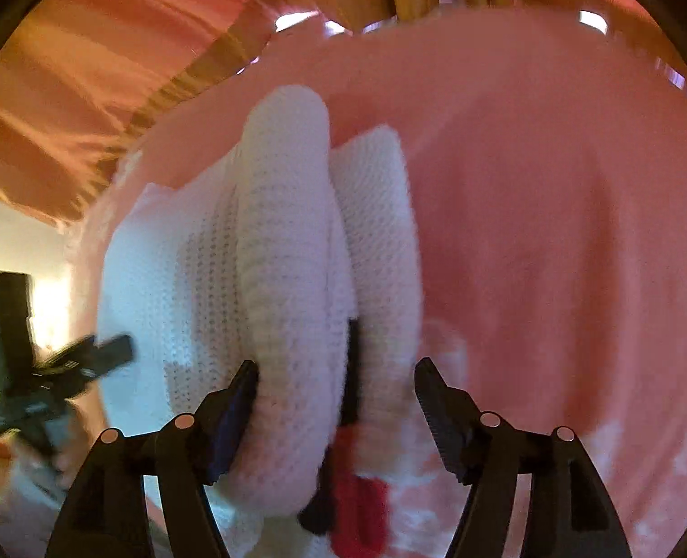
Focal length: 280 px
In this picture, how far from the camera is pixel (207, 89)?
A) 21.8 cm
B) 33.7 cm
B
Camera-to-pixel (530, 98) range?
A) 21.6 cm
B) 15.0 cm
B
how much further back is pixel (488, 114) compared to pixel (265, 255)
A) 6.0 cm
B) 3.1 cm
A
